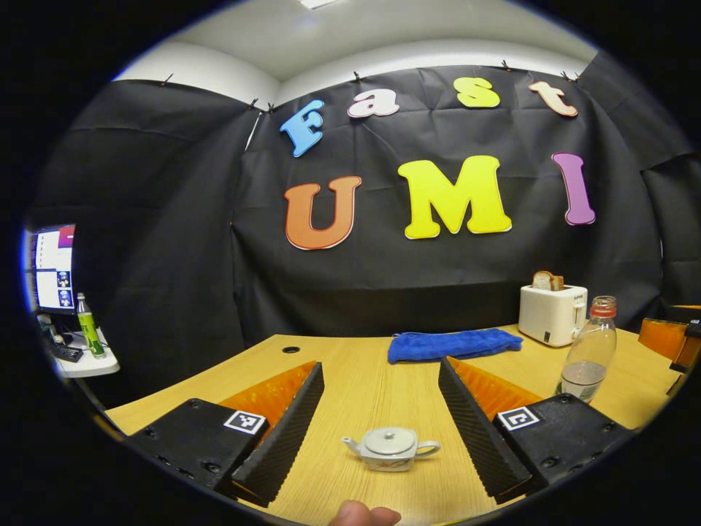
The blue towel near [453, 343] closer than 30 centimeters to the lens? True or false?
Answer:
false
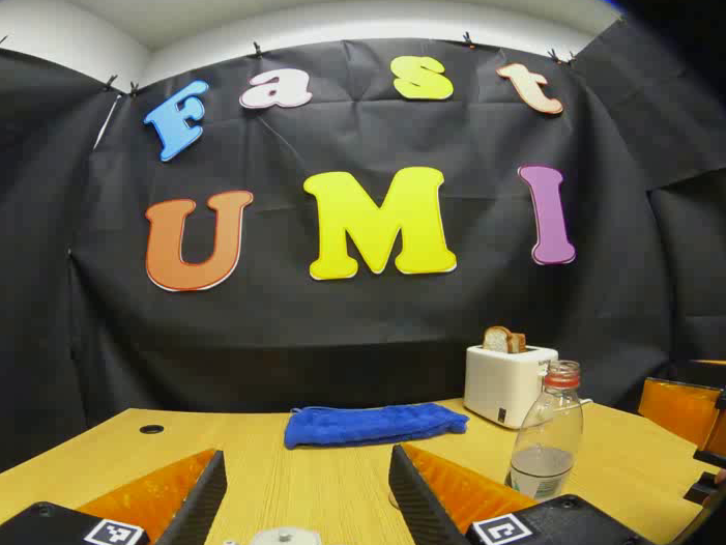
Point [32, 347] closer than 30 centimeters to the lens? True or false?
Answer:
false
